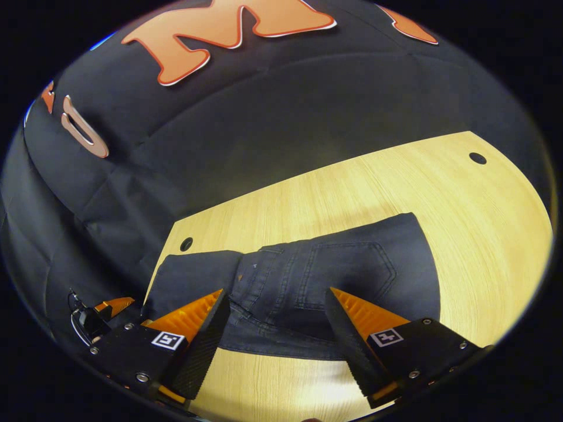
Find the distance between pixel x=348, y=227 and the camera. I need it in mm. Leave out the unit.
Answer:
319
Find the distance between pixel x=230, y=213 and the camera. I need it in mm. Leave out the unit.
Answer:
510
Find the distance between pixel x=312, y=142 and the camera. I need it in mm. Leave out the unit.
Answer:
402
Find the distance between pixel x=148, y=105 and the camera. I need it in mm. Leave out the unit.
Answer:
265
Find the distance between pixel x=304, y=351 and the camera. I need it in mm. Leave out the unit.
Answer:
173
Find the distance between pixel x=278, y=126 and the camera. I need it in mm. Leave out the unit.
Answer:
362
